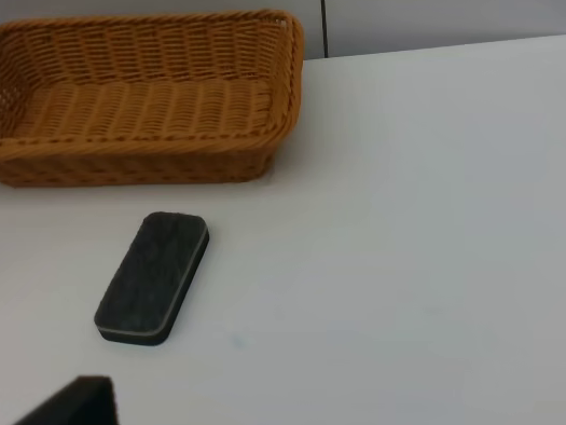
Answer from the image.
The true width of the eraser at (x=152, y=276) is 5.3 cm.
